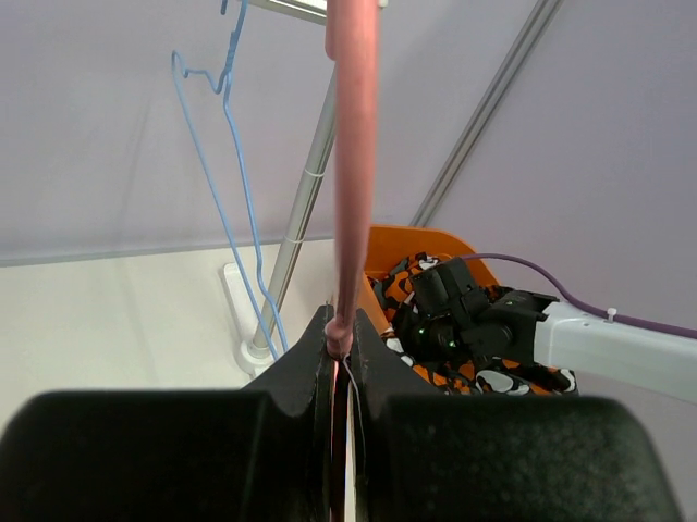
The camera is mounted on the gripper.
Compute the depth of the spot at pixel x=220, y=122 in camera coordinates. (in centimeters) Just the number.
64.4
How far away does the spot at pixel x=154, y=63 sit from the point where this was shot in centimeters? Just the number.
54.0
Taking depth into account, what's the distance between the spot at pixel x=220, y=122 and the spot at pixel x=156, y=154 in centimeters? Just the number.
10.7
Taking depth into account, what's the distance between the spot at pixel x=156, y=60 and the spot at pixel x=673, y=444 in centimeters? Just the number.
97.6
